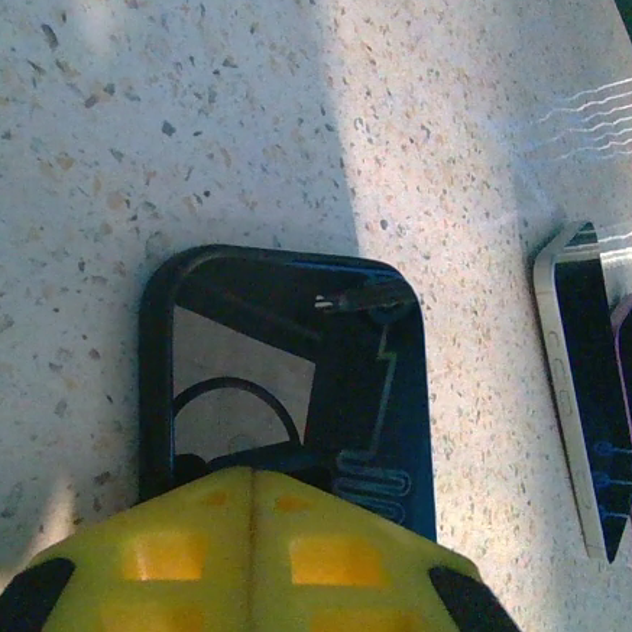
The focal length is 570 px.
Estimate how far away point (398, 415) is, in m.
0.12
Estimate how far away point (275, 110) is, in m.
0.13
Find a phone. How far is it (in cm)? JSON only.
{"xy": [569, 284], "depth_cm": 23.2}
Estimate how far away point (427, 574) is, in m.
0.06
